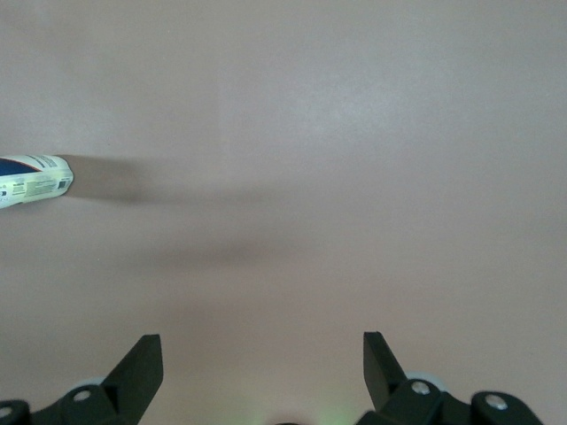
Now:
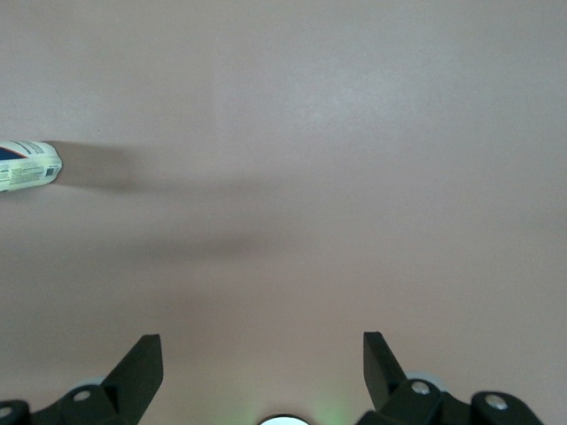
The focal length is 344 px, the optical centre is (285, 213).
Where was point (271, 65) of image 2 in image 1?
[274, 80]
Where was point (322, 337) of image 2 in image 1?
[325, 346]
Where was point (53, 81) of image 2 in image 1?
[66, 98]
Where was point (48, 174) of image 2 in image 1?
[60, 187]
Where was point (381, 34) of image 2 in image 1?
[380, 51]
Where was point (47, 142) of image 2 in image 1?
[60, 156]
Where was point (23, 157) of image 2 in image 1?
[37, 170]
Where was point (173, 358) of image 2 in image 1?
[179, 366]
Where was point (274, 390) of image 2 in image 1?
[278, 399]
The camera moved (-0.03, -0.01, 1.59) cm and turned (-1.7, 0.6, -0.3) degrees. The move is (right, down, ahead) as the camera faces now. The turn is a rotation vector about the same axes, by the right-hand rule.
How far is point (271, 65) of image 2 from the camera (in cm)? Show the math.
Match in image 1: (274, 80)
Lens distortion: small
Corrected for the turn = (274, 80) rotated by (1.7, -0.6, 0.3) degrees = (271, 68)
Shift in y = 68 − 65 = 3 px, too small to triangulate
Depth ≈ 54.4 cm
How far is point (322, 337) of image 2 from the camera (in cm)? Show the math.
Match in image 1: (325, 346)
Lens distortion: small
Corrected for the turn = (325, 346) rotated by (1.7, -0.6, 0.3) degrees = (320, 334)
Shift in y = 334 − 337 = -3 px, too small to triangulate
Depth ≈ 65.9 cm
